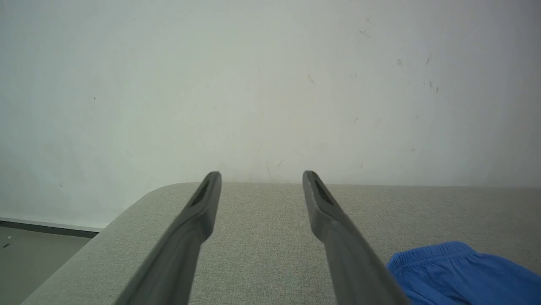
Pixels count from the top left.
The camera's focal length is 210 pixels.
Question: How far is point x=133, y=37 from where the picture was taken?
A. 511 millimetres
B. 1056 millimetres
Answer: A. 511 millimetres

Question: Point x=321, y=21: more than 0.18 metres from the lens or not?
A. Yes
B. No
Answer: A. Yes

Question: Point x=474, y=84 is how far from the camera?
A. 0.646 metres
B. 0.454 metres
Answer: B. 0.454 metres

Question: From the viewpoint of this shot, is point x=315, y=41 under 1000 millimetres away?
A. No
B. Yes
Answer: B. Yes

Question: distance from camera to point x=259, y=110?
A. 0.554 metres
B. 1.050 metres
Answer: A. 0.554 metres

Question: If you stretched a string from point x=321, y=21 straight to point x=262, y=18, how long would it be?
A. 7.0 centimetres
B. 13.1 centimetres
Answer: B. 13.1 centimetres

